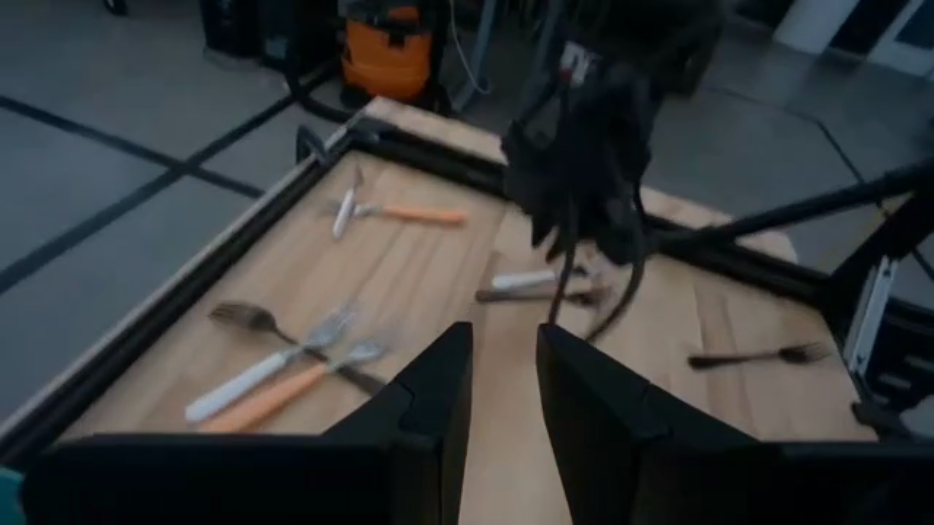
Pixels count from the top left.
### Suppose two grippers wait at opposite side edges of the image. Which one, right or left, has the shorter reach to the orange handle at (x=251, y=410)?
Left.

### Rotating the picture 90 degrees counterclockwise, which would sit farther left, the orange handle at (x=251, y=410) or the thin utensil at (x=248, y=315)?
The thin utensil.

